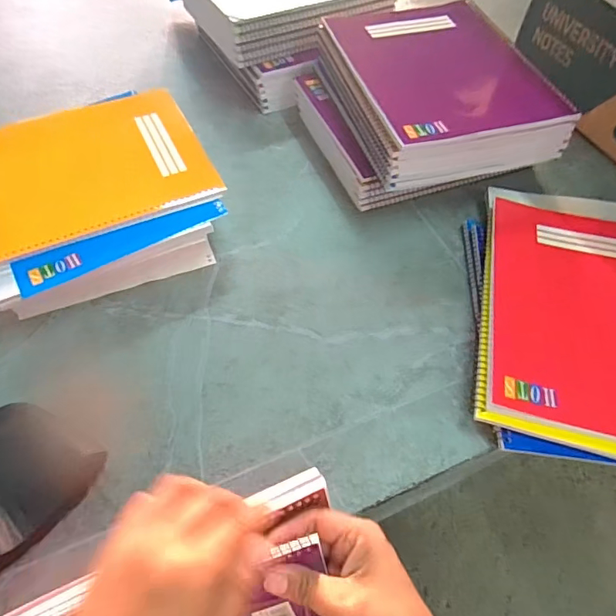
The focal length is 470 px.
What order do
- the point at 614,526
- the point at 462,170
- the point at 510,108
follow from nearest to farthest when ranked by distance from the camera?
1. the point at 462,170
2. the point at 510,108
3. the point at 614,526

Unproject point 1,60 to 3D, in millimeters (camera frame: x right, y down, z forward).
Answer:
(-498, -402, 738)

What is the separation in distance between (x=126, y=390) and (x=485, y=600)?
1090mm

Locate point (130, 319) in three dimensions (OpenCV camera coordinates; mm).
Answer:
(-176, 11, 458)

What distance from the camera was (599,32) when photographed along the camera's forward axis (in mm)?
579

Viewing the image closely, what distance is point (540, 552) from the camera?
3.721ft

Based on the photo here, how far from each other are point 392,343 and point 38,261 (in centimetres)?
33.9

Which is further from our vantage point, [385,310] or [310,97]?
[310,97]

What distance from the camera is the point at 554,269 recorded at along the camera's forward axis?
488 millimetres

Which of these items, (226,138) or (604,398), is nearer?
(604,398)

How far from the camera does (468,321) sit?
0.469 meters

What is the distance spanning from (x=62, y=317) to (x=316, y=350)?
0.834ft

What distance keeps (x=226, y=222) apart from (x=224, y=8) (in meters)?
0.421

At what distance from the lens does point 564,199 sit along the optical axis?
1.741ft

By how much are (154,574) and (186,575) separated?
0.048 ft

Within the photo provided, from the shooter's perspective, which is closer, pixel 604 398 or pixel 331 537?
pixel 331 537

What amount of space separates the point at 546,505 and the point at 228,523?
1.183 meters

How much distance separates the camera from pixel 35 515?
0.352m

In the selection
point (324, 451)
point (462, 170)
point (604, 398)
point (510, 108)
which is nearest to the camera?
point (324, 451)

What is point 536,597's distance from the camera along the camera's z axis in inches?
42.12

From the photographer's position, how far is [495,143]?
483 mm

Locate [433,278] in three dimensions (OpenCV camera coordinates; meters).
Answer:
(0.134, -0.032, 0.497)

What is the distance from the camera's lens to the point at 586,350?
459mm
